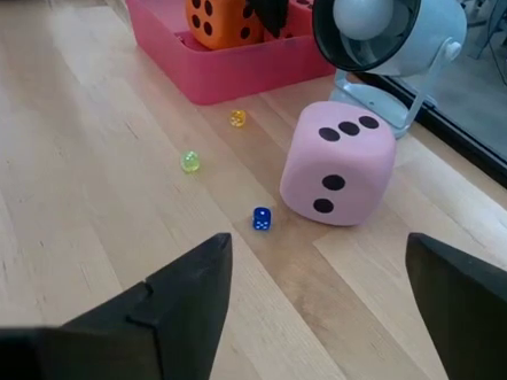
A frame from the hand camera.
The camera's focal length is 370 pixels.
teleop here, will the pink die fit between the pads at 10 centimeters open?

yes

